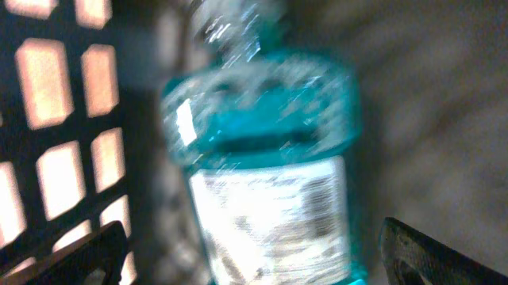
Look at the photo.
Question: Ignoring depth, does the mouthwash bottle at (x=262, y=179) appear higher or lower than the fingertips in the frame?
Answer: In the frame, the mouthwash bottle at (x=262, y=179) appears higher than the fingertips.

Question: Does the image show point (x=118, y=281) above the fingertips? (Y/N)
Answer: N.

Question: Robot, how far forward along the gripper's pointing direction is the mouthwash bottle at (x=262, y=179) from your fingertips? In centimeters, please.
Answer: Still 1.3cm.

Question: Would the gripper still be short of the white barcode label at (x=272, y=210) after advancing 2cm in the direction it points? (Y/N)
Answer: N.

